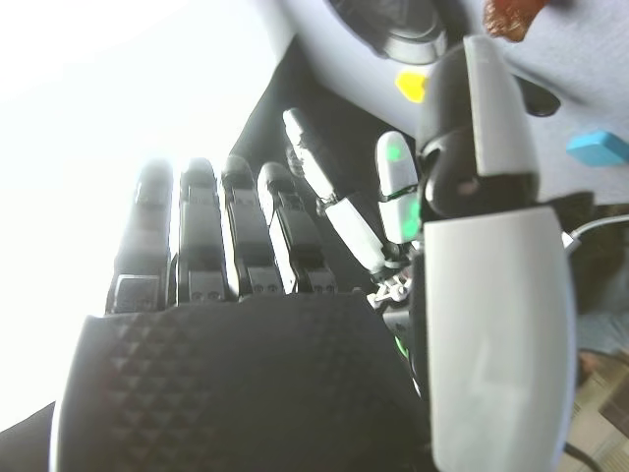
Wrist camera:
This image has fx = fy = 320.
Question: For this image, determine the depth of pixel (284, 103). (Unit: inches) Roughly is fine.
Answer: 25in

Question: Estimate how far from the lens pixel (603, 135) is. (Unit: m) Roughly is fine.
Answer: 0.29m

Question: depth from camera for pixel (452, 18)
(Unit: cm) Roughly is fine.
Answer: 29cm

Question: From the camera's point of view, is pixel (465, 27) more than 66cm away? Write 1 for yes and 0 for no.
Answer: 0

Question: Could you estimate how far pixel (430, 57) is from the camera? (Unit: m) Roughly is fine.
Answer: 0.34m

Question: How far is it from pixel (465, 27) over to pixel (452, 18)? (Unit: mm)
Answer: 15mm

